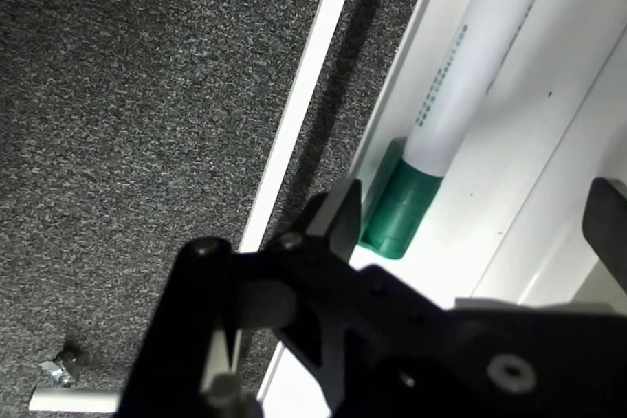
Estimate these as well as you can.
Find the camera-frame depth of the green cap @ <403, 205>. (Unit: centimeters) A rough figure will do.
Roughly 16 centimeters

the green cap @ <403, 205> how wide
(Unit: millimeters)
Roughly 16 millimeters

